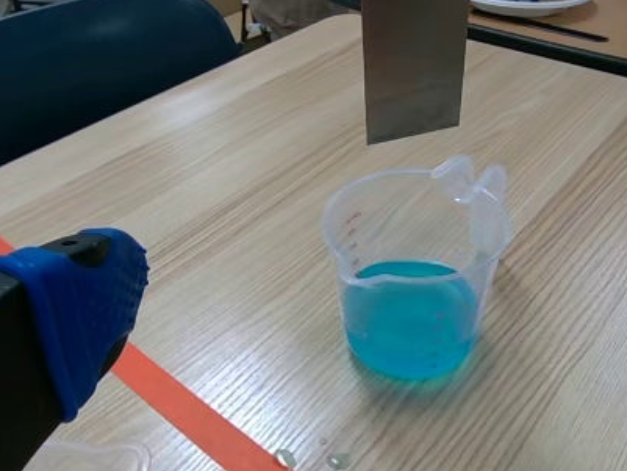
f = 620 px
In this picture, how far from the camera is point column 53, row 77? 63.6 cm
Distance of point column 240, row 434 from the lens? 31.9 cm
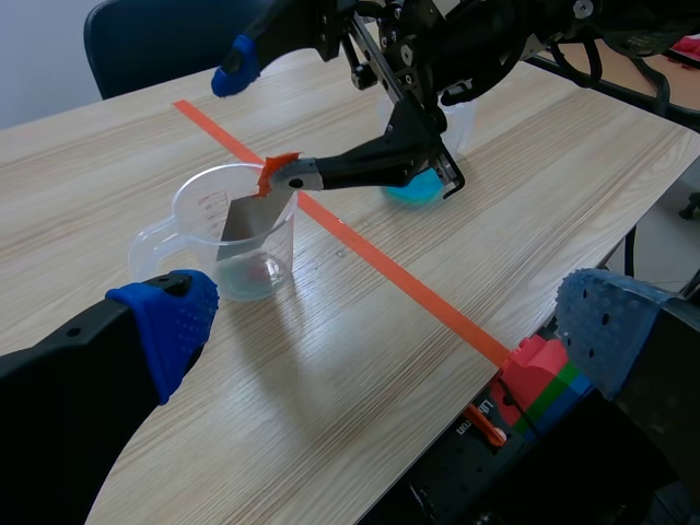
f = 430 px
In this picture, how far from the camera is point column 467, row 349? 35.4 cm
Distance of the grey metal sheet at column 246, row 219 from the lens? 30.1 cm
